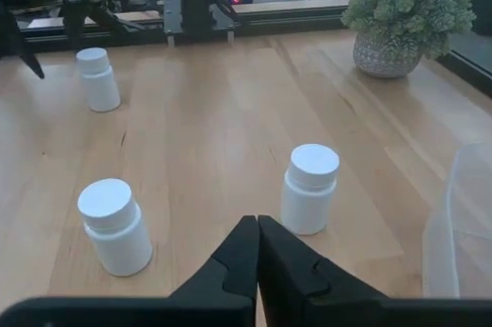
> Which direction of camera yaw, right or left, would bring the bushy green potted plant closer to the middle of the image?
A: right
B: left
A
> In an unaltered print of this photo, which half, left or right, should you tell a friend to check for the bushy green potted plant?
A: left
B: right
B
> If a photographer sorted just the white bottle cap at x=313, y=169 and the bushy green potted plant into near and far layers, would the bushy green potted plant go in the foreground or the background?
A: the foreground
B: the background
B
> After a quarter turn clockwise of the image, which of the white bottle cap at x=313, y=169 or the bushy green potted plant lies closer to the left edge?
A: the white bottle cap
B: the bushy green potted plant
A
